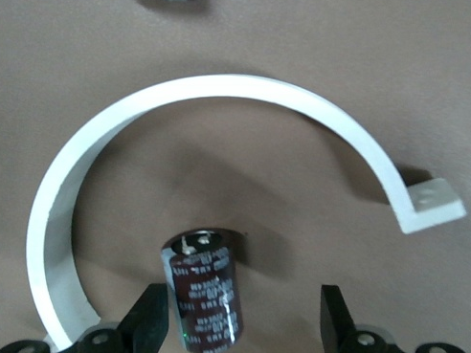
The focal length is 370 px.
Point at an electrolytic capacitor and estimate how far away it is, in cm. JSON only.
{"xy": [202, 291], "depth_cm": 14.7}
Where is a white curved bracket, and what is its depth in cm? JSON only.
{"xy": [207, 94], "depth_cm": 13.4}
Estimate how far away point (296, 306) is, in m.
0.18
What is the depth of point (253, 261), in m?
0.18
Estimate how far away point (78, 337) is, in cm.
16.5
